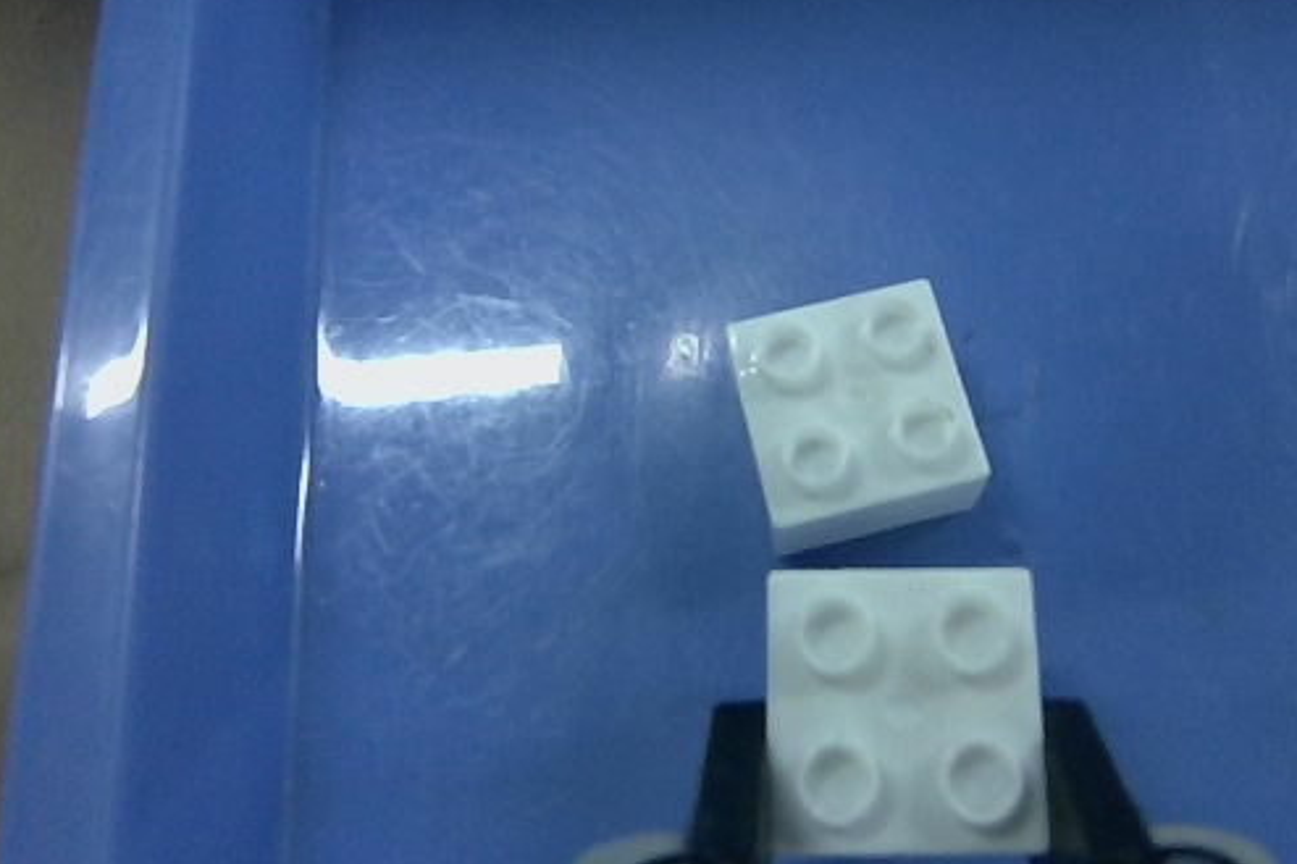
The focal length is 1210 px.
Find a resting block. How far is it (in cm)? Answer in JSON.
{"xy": [862, 413], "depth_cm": 17.9}
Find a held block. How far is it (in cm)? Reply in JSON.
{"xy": [907, 712], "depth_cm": 14.6}
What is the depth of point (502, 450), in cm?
19.6
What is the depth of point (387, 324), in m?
0.204
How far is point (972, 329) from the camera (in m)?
0.204
